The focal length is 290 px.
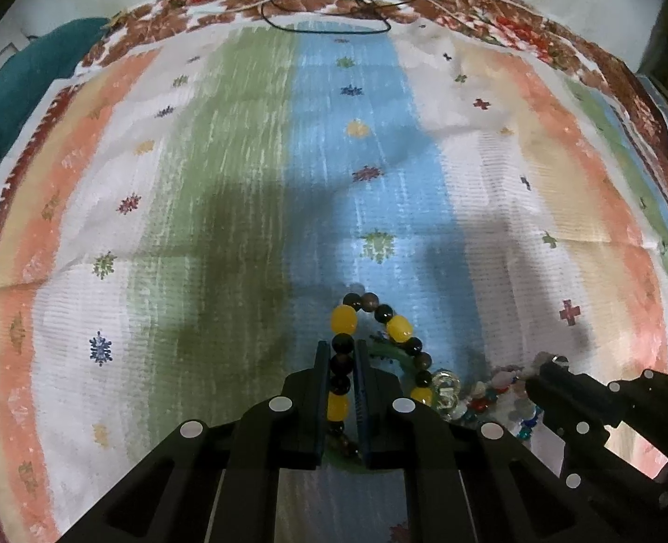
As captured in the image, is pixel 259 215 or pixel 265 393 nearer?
pixel 265 393

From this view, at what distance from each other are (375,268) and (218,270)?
3.77 inches

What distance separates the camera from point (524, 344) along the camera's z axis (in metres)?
0.153

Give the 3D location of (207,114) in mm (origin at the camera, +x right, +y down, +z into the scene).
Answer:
(-118, -148, 220)

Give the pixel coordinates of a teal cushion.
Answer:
[4,98]

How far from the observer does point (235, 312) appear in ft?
0.517

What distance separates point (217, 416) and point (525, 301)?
0.677 ft

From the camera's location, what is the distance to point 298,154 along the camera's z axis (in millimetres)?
204

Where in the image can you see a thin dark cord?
[336, 32]

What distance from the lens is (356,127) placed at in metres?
0.218

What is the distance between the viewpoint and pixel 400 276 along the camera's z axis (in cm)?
16.9

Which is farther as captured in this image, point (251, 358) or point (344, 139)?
point (344, 139)

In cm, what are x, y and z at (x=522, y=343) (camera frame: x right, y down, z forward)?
(12.2, 4.6, 15.3)

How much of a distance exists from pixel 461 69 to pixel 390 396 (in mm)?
383

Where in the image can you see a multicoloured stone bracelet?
(495, 393)

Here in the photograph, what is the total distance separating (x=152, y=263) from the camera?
0.535ft

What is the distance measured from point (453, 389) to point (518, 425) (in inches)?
2.21

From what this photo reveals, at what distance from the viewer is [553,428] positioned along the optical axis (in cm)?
9.3

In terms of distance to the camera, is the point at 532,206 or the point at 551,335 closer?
the point at 551,335

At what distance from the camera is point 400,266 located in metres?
0.171
